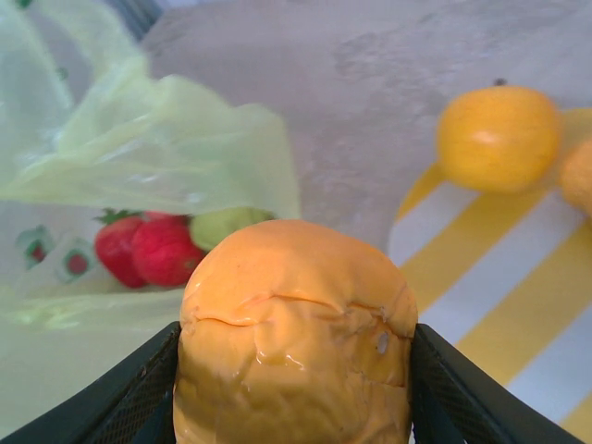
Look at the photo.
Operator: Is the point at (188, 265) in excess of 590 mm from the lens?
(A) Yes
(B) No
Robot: (B) No
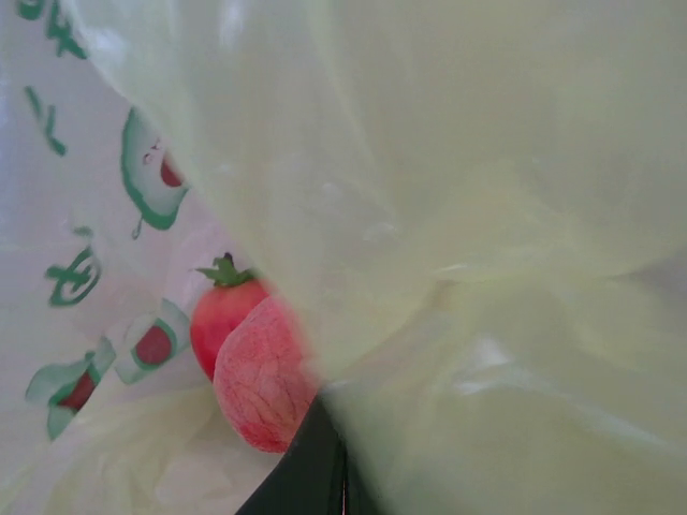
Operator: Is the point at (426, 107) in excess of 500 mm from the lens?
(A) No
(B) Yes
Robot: (A) No
